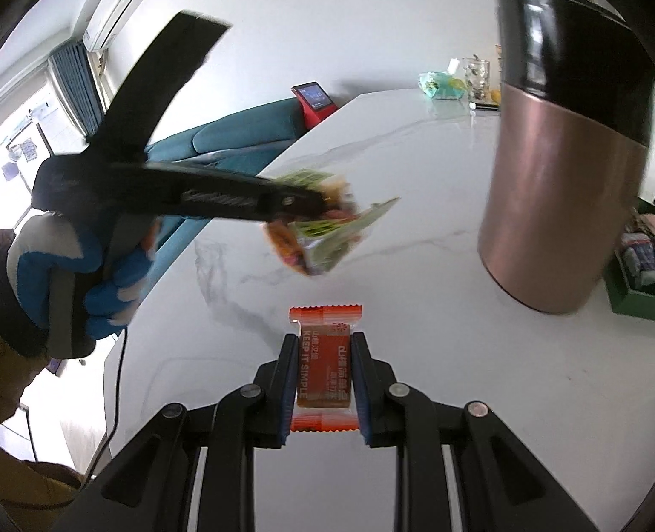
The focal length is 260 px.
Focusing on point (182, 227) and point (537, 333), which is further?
point (182, 227)

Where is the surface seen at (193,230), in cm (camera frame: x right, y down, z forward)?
(-61.9, -16.7, 109.9)

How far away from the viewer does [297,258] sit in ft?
0.602

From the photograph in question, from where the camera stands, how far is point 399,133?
1.478ft

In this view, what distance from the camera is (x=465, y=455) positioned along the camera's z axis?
50 millimetres

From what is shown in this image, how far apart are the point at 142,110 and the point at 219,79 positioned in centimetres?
150.8

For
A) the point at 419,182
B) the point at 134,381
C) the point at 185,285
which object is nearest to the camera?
the point at 134,381

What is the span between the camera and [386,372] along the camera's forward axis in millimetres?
86

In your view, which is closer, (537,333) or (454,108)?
(537,333)

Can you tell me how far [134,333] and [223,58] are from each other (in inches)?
55.54

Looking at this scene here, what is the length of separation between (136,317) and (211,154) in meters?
1.186

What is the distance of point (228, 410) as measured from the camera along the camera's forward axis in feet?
0.206

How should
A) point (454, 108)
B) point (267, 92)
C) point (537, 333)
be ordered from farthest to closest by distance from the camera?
point (267, 92) > point (454, 108) > point (537, 333)

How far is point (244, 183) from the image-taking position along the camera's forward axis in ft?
0.314

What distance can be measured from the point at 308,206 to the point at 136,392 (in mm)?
258

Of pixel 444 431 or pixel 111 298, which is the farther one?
pixel 111 298

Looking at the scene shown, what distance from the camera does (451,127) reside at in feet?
1.443

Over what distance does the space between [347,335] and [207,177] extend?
0.088 meters

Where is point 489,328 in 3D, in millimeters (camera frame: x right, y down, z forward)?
(128, 48, 175)

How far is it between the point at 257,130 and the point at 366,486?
1.154 m

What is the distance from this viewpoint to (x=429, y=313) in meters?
0.197

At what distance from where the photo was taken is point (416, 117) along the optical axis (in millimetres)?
506

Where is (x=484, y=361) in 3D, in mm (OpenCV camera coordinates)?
(116, 70, 158)
